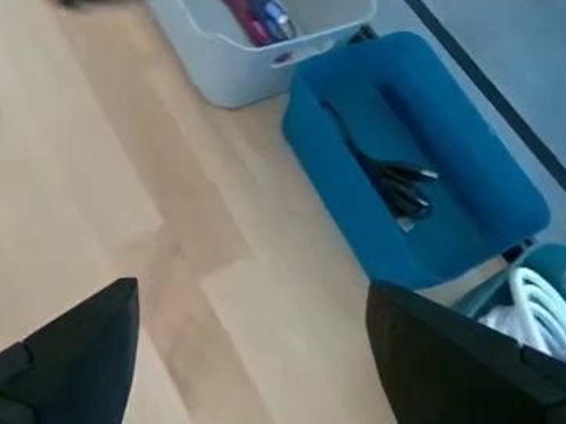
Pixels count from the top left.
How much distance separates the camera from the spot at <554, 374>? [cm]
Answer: 7.2
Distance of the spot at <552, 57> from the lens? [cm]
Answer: 203.6
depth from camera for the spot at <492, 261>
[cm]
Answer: 43.2
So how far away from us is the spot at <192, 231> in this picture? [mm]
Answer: 363
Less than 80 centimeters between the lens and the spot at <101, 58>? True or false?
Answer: true
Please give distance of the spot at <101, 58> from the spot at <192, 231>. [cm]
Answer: 16.5
